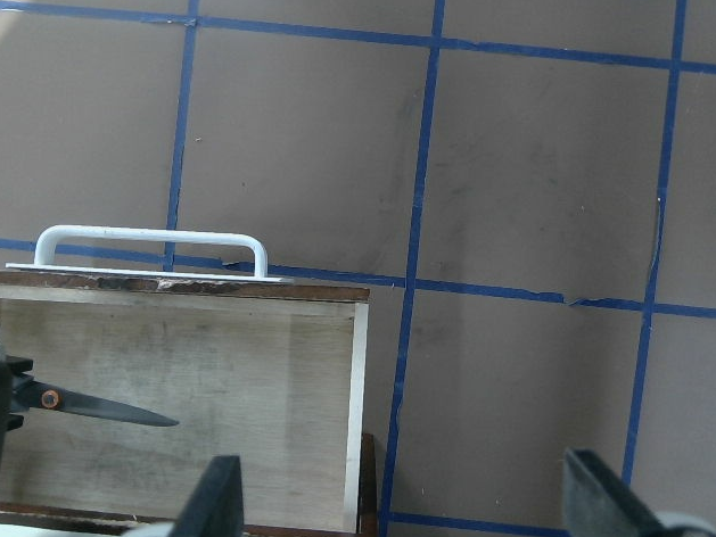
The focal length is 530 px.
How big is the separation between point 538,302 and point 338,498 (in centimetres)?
26.8

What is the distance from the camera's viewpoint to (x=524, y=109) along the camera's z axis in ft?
1.693

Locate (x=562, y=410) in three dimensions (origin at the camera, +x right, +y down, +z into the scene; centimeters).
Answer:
(20.3, 14.1, 52.3)

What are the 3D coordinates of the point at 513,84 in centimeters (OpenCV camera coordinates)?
(15.2, -17.9, 51.5)

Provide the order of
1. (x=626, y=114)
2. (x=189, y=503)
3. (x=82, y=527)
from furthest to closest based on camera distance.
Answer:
(x=626, y=114)
(x=82, y=527)
(x=189, y=503)

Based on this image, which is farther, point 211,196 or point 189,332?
point 211,196

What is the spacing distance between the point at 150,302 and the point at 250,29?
0.986ft

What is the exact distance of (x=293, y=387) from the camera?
1.332 feet

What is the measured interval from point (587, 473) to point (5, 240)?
581 millimetres

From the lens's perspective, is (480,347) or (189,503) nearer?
(189,503)

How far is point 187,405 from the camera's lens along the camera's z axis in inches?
16.06

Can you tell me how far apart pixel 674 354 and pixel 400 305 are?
27.4cm

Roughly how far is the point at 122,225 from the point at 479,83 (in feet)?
1.246

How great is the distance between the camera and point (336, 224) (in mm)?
523

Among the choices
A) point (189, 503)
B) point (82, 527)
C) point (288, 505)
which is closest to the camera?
point (189, 503)

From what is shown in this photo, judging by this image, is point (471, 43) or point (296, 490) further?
point (471, 43)

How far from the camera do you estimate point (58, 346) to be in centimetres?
41.2

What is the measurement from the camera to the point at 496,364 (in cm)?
52.3

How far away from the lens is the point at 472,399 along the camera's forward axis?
52.5cm

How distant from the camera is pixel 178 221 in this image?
0.527 m

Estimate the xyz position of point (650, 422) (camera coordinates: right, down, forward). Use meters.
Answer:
(0.290, 0.153, 0.521)

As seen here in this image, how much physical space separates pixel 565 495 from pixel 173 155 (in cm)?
48.3

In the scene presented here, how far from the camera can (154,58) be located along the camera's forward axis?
523 millimetres
